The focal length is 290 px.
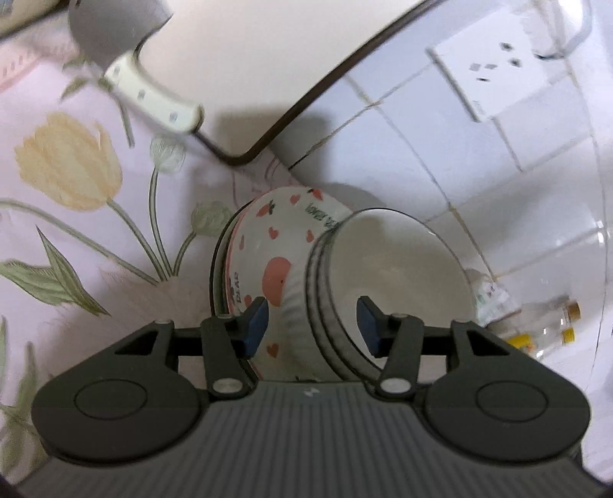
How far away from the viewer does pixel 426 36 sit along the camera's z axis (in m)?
0.190

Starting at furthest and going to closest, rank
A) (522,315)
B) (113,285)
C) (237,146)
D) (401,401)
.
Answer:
(522,315)
(237,146)
(113,285)
(401,401)

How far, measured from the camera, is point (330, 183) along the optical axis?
32.9cm

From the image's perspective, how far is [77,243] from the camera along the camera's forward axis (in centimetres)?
14.5

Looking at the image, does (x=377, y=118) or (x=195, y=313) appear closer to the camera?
(x=195, y=313)

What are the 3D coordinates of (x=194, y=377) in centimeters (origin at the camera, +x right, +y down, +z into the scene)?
(-7.9, 9.5, 16.8)

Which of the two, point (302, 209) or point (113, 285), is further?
point (302, 209)

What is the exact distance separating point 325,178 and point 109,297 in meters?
0.254

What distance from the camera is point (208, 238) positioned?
0.223m

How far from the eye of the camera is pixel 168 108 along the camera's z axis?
0.697 ft

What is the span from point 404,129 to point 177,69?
8.89 inches

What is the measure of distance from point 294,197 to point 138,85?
181mm

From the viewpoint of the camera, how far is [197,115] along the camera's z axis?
225mm

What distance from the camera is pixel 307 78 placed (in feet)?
0.672

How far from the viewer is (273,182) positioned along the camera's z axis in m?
0.297

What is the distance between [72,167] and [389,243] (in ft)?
0.781

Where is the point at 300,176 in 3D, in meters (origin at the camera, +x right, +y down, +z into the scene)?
(-0.010, -0.073, 0.332)
